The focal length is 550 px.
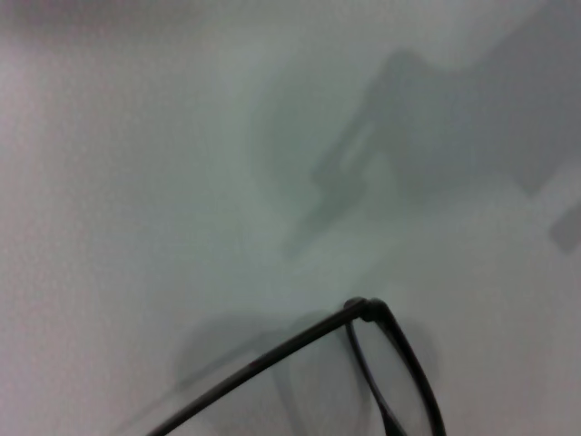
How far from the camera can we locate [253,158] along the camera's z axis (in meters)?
0.190

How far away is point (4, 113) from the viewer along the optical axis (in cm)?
16.5
